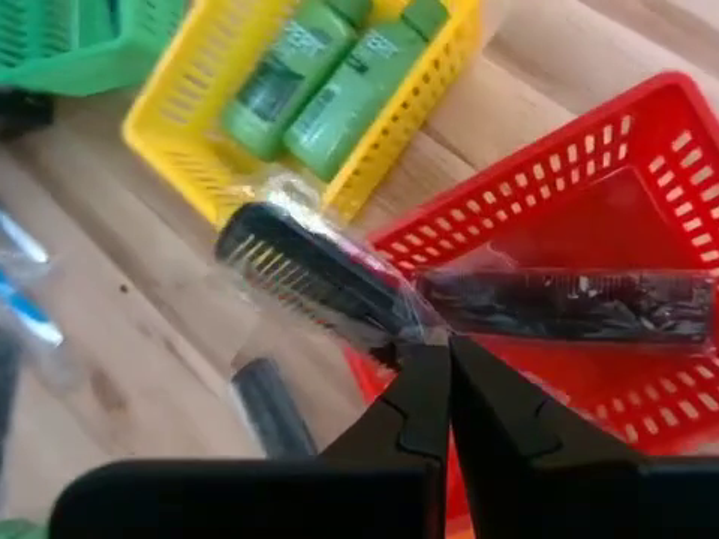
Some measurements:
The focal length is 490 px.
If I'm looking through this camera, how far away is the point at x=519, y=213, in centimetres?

21.1 cm.

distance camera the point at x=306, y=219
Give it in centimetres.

11.2 cm.

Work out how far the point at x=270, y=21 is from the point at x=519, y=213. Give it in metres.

0.161 m.

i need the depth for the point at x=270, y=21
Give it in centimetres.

25.4 cm.

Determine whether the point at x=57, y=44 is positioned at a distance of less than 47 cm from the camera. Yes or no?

Yes.

